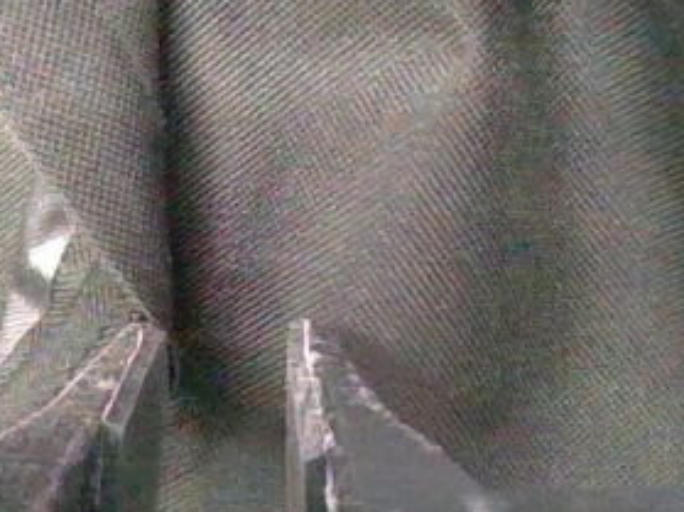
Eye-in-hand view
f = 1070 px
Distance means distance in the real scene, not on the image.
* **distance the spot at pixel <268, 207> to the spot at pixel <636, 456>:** 3 in
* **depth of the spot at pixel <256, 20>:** 6 in
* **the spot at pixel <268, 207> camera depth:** 6 in
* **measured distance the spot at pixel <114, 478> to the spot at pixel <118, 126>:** 2 in
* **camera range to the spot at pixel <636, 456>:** 7 in
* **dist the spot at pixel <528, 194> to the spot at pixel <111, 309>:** 3 in
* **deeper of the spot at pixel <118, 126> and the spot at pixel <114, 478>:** the spot at pixel <118, 126>
